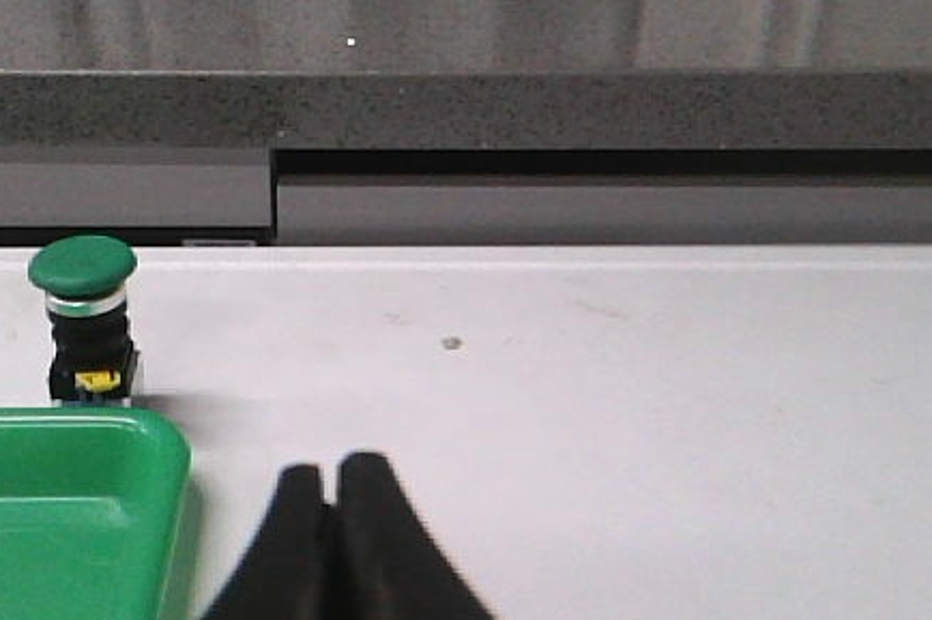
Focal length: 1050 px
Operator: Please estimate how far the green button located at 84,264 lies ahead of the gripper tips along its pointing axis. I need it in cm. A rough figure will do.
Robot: 26
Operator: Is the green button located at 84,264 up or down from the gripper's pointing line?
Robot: down
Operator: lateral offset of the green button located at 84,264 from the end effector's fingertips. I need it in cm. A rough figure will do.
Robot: 9 left
